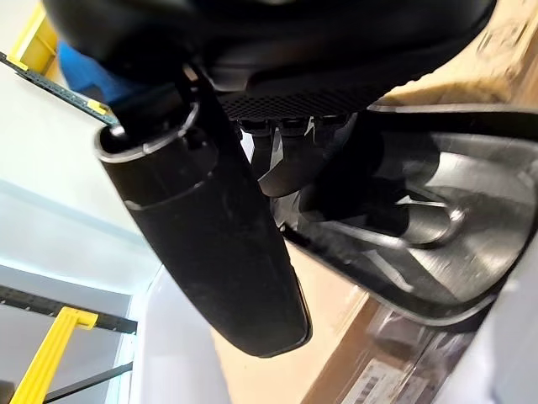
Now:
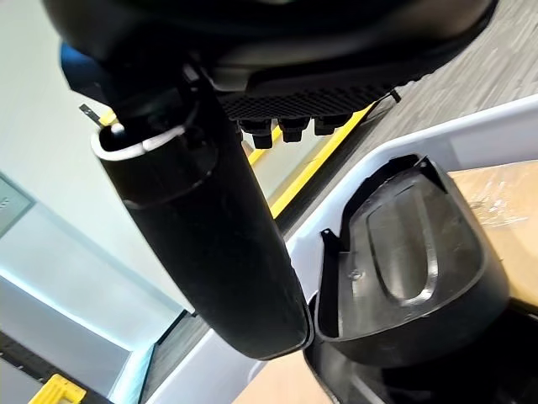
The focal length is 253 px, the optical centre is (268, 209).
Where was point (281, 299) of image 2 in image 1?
on the gripper
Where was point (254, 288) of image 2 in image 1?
on the gripper
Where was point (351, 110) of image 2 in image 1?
on the gripper
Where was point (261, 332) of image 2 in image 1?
on the gripper
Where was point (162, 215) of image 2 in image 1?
on the gripper
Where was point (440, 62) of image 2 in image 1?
on the gripper
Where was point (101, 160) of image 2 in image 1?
on the gripper
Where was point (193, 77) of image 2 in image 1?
on the gripper
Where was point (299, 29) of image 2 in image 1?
on the gripper
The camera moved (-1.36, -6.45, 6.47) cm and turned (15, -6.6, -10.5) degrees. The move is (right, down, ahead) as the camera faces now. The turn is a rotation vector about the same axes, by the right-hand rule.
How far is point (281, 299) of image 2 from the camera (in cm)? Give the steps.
Same point in image 1: it moves with the camera, so can't triangulate
Depth by eye ~ 7.2 cm
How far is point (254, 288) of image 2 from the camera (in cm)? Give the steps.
Same point in image 1: it moves with the camera, so can't triangulate
Depth by eye ~ 6.7 cm
